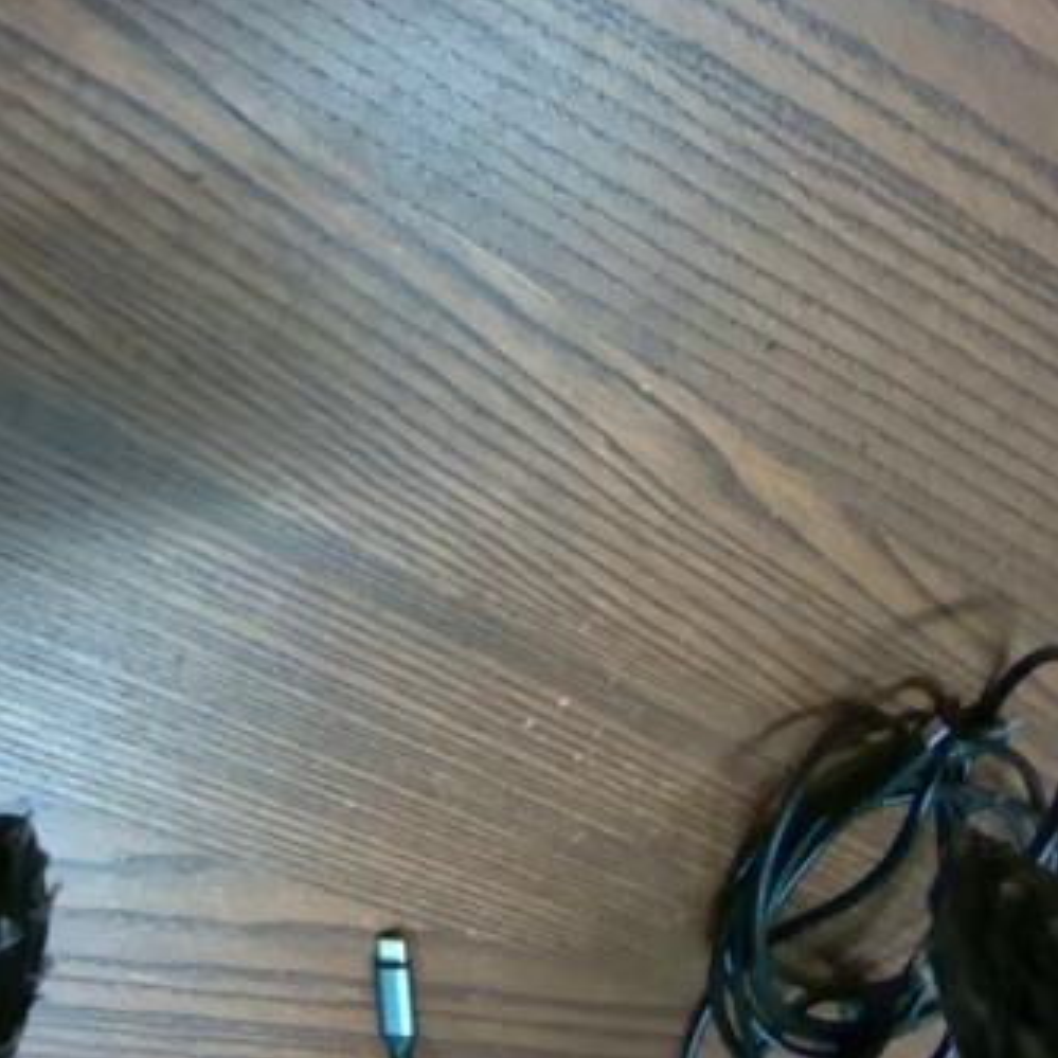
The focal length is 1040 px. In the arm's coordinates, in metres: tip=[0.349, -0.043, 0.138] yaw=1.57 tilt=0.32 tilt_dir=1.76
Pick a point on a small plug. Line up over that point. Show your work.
Small plug: pixel (392, 954)
Spot straight below the gripper: (295, 418)
Offset right in the image ≈ 0.017 m
Offset up in the image ≈ -0.162 m
Image right, in the arm's axes = (cos(yaw), sin(yaw)) = (cos(1.57), sin(1.57)) = (0.001, 1.000)
Image up, in the arm's axes = (-sin(yaw), cos(yaw)) = (-1.000, 0.001)
Move = offset right * image right + offset up * image up = 0.017 * (0.001, 1.000) + (-0.162) * (-1.000, 0.001) = (0.162, 0.017) m
Target = tip + move = (0.349, -0.043) + (0.162, 0.017) = (0.511, -0.026) m
Distance to move = sqrt(0.162^2 + 0.017^2) = 0.163 m
Lined up before moving (within 0.02 m)? 0.163 >= 0.02, so no
